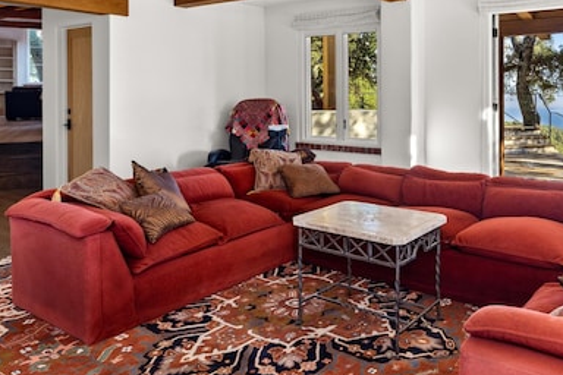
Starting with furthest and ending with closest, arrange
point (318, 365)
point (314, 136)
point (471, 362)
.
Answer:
point (314, 136) → point (318, 365) → point (471, 362)

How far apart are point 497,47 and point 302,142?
270cm

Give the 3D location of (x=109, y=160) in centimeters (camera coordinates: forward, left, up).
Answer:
(580, 179, 29)

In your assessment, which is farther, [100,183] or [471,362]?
[100,183]

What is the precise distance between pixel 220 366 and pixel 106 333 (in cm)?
74

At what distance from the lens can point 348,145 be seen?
674 centimetres

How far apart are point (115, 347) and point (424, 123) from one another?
13.9 ft

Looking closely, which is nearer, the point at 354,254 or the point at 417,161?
the point at 354,254

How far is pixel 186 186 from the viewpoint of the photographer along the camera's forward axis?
4.29 metres

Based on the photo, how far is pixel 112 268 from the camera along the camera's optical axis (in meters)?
3.02

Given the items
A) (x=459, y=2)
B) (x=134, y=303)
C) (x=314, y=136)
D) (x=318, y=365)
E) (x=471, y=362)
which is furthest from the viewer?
(x=314, y=136)

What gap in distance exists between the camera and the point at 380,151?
21.0 ft

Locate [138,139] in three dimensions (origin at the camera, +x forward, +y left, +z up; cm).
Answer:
(602, 154, 52)

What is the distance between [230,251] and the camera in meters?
3.77

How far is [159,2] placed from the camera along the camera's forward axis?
6095mm

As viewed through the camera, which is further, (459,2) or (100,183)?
(459,2)

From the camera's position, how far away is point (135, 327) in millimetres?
3173

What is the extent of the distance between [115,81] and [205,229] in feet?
9.12

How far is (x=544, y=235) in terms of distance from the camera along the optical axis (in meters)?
3.21

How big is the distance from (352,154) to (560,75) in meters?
3.18

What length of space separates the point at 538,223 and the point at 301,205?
182 centimetres

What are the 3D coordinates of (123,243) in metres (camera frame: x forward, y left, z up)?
(3.11, 0.87, -0.31)

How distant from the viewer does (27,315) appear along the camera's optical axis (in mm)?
3368
